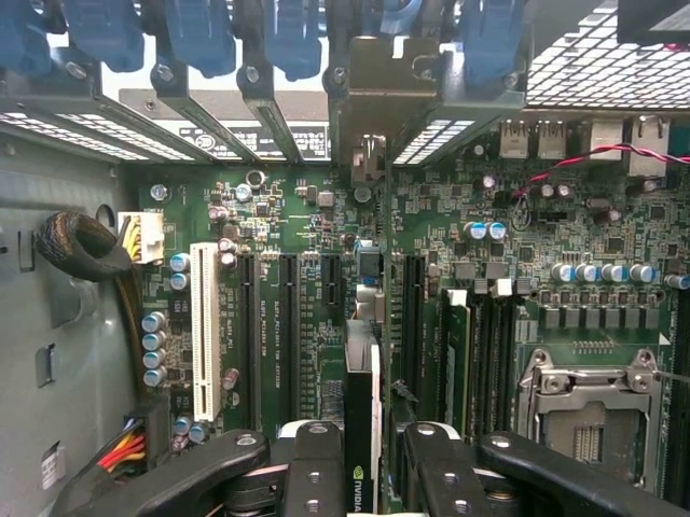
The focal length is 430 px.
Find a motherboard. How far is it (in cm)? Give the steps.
Pixel: (515, 298)
Endpoints: (147, 322), (676, 309)
Size in pixels = √((676 - 147)² + (322 - 309)²) = 529 px
Physical size ≈ 27.0 cm
Depth = focal length · physical size / size in pixels = 430 · 27.0 / 529 = 21.9 cm
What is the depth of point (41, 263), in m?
0.151
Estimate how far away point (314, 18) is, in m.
0.085
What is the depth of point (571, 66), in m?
0.128
